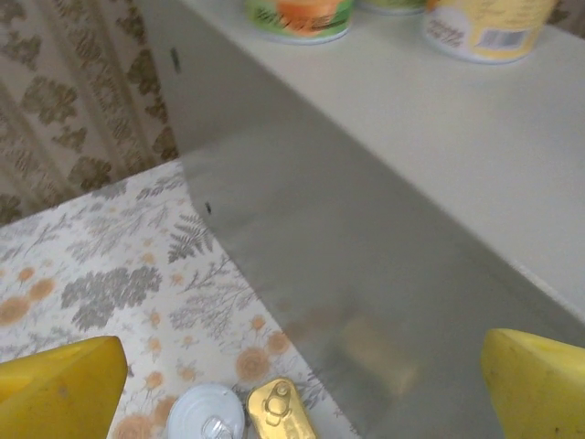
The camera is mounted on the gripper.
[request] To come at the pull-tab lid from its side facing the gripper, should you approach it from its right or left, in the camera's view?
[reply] right
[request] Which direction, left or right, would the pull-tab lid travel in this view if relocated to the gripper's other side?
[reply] right
